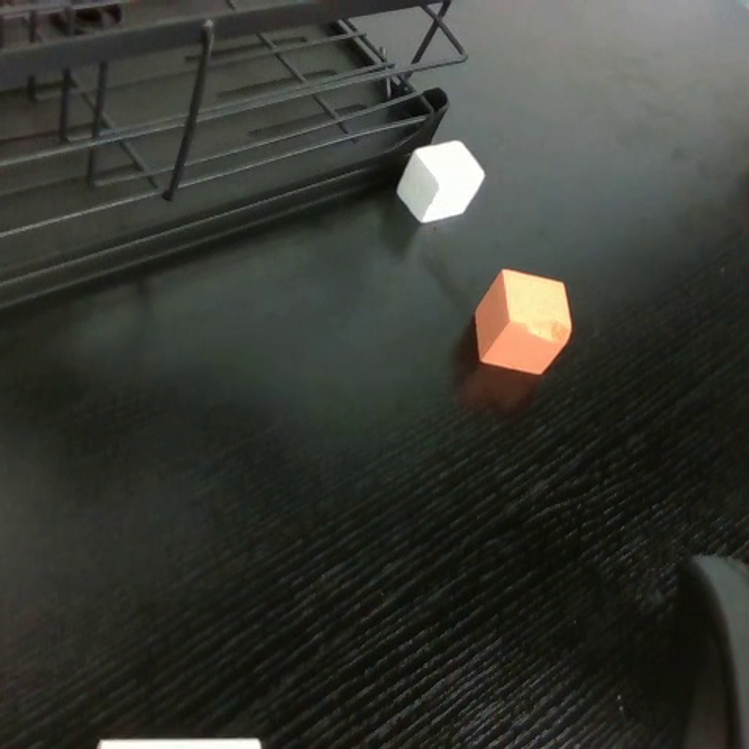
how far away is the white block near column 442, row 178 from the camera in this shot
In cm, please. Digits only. 53.4
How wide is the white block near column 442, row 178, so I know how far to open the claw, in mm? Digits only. 48
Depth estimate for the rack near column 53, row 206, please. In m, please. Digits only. 0.449
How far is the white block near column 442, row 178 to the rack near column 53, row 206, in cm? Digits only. 21.0
